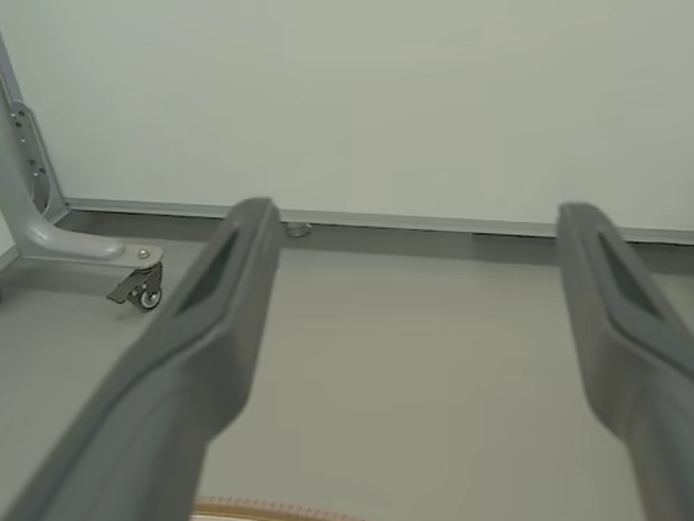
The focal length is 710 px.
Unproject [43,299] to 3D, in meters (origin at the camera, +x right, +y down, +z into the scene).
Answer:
(-0.428, 0.052, 1.041)

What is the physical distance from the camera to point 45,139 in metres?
1.052

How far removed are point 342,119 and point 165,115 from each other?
257 millimetres

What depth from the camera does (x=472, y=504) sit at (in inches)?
26.62

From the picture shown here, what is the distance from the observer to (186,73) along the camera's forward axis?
91.7cm

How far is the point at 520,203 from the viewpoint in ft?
2.907

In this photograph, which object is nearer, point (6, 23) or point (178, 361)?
point (178, 361)

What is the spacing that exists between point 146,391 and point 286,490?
2.205 feet

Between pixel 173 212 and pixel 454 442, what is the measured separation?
55.6 cm

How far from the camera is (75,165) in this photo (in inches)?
41.97

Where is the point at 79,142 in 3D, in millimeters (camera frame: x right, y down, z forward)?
(-389, -174, 1037)

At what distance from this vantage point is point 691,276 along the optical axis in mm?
881

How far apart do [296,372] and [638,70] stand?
0.520 m

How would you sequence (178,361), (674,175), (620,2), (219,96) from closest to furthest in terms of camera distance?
(178,361), (620,2), (674,175), (219,96)

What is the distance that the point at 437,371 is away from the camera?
0.816 m

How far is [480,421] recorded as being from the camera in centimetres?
75.4

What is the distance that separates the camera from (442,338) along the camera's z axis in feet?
2.814

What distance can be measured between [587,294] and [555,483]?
0.645 metres

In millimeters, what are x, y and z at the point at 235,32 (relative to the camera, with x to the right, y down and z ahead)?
(-140, -286, 861)

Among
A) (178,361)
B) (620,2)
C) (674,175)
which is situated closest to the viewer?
(178,361)

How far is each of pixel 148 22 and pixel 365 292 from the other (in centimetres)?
45.2

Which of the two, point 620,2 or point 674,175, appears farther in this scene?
point 674,175
